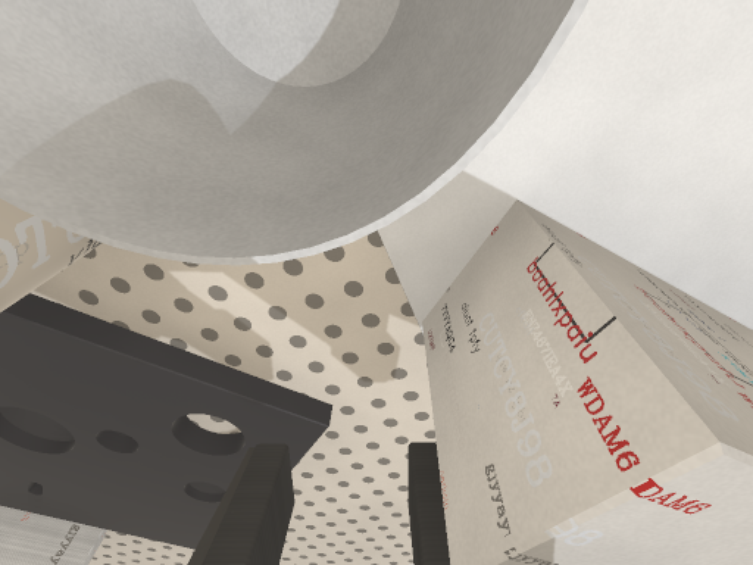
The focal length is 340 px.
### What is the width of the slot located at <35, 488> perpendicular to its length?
7 mm

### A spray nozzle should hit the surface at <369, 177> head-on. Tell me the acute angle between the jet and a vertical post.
84°

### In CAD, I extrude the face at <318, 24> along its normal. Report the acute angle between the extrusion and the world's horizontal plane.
90°

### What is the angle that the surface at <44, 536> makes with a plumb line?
0°

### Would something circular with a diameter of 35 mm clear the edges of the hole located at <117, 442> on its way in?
no

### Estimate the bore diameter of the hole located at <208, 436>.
31 mm

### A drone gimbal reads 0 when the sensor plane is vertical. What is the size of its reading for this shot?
56°

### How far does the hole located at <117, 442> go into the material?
7 mm

